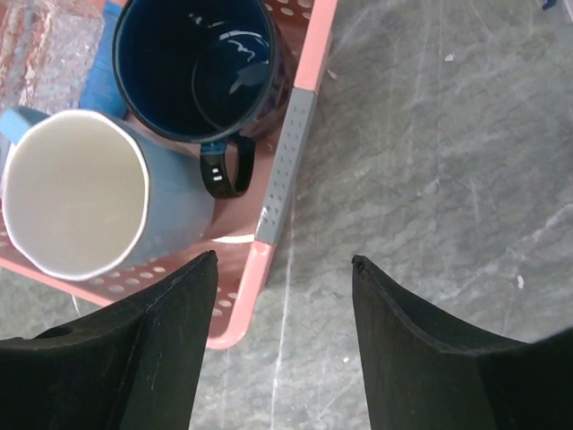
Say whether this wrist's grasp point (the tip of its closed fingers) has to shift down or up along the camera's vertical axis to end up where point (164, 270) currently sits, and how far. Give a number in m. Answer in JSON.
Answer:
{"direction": "down", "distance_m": 0.021}

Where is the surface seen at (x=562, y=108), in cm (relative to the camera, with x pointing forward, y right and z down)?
(23.6, 17.4, -6.7)

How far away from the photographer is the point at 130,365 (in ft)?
0.245

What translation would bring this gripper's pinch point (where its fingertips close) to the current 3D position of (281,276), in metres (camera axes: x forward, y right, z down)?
(0.138, -0.002, 0.027)

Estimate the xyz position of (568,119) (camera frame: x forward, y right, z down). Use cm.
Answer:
(23.6, 17.7, -6.0)

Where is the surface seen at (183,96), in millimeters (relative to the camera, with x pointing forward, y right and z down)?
(256, -68, -78)

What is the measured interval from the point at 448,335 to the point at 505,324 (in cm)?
22.1

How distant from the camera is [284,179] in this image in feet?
0.643

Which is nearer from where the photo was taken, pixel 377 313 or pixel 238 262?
pixel 377 313

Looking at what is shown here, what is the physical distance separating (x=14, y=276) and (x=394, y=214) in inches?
12.85

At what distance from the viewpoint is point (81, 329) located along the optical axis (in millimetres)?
78

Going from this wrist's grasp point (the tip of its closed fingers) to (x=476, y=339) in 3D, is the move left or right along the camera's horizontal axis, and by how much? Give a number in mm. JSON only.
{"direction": "right", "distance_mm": 36}

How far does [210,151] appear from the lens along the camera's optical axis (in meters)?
0.209

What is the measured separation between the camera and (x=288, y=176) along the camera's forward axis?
0.195m

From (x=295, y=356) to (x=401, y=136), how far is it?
0.576ft

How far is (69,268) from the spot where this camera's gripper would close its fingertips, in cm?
11.4

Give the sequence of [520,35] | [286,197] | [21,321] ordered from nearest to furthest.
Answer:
[286,197]
[520,35]
[21,321]

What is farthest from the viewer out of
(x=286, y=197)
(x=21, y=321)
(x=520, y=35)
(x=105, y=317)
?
(x=21, y=321)

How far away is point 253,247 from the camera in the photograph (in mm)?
201

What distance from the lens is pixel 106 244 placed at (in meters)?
0.200

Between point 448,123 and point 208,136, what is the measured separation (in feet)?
0.516

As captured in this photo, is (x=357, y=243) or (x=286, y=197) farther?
(x=357, y=243)

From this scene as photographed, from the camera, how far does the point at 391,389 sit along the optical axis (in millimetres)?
83

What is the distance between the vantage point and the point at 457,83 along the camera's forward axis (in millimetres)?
250

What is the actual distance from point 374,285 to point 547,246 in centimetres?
19.8

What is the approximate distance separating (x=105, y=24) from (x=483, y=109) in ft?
0.891

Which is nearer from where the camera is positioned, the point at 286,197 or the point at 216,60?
the point at 286,197
